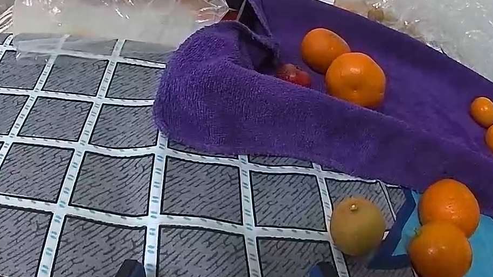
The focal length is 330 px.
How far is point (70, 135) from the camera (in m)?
0.158
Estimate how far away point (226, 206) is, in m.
0.150
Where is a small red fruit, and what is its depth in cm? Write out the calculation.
Position in the image: (300, 75)
Endpoints: (278, 68), (311, 79)
Apparent size = √((311 - 278)² + (79 - 68)²) = 35 px
True size ≈ 2.2 cm
Depth = focal length × true size / apparent size = 330 × 2.2 / 35 = 20.7 cm
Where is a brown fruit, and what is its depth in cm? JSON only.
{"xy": [357, 223], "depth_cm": 13.4}
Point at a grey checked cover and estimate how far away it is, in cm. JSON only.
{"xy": [1, 189], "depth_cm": 12.8}
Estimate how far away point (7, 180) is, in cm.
13.2
